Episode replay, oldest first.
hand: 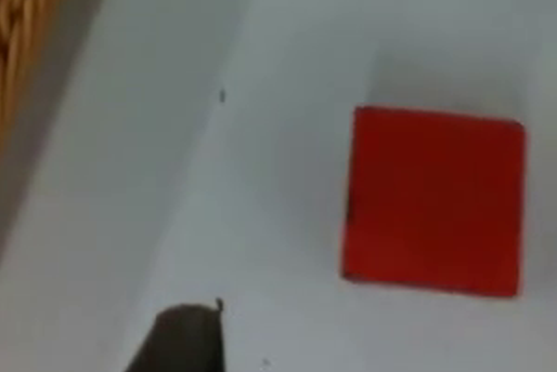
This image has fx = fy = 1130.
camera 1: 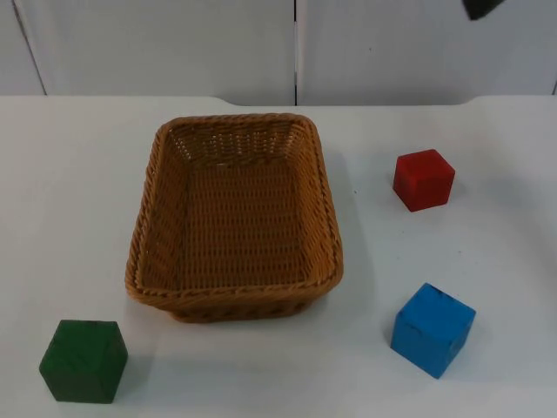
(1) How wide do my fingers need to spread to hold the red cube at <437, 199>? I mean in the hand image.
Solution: ~1.9 in
